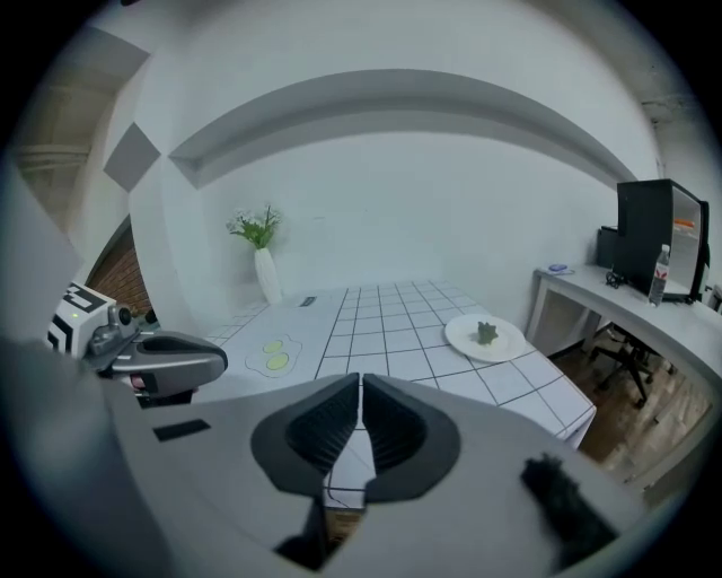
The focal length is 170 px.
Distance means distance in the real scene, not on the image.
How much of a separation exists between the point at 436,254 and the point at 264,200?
691 millimetres

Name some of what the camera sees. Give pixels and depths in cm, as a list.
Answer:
- white plate (509, 348): 23.5 cm

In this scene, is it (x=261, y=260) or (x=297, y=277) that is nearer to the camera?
(x=261, y=260)

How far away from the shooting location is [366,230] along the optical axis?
597mm

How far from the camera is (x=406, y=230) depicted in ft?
1.950

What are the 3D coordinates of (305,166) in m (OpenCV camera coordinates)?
(-0.207, -0.435, 0.520)

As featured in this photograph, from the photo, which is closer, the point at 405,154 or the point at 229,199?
the point at 405,154

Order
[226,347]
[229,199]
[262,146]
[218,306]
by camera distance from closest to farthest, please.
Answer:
[226,347] < [262,146] < [229,199] < [218,306]

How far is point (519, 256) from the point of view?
60.8 centimetres

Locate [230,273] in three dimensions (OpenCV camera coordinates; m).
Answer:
(-0.593, -0.062, 0.653)

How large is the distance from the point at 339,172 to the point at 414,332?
0.567 meters

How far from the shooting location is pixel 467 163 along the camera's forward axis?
19.67 inches

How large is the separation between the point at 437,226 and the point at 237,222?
26.80 inches

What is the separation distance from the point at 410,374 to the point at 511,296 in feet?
2.560

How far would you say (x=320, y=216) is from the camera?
22.86 inches

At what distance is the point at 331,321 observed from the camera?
0.432 m

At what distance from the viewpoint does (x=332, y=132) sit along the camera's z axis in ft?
1.570

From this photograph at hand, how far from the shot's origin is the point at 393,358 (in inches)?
11.09
